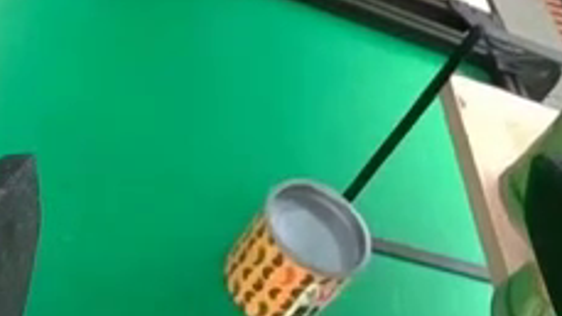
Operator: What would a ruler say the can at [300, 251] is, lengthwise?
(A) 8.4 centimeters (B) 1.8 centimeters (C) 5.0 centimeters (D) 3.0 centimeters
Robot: (A)
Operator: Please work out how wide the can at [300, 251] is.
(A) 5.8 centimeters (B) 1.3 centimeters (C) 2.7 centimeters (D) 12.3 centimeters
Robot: (A)
